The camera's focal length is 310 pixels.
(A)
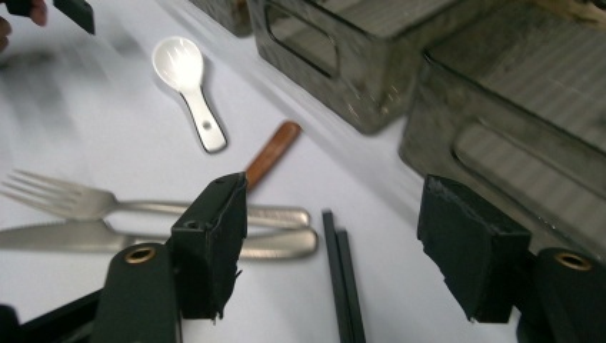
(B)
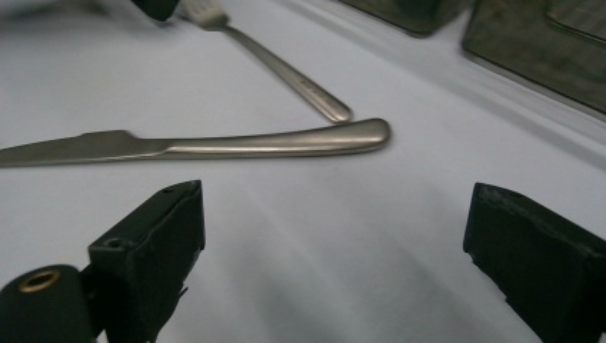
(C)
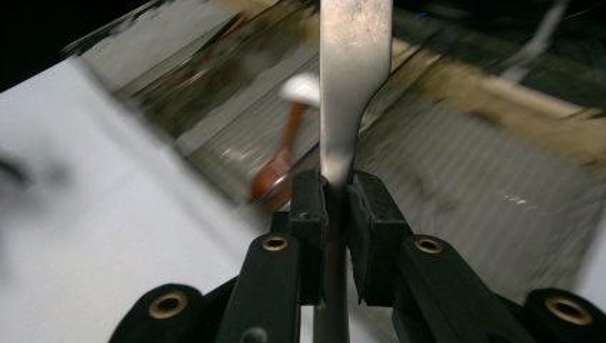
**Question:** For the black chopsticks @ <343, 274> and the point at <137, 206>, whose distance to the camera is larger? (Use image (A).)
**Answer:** The point at <137, 206>.

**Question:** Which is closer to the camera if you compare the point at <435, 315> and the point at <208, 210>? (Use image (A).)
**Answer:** The point at <208, 210>.

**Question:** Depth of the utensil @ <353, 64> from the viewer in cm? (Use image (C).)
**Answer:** 8.5 centimetres.

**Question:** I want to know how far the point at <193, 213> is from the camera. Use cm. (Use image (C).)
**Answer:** 30.3 centimetres.

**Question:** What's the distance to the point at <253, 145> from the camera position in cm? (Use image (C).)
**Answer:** 34.4 centimetres.

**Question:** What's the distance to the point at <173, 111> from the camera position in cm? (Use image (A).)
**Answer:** 25.7 centimetres.

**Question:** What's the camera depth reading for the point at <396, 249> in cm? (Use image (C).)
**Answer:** 7.1 centimetres.

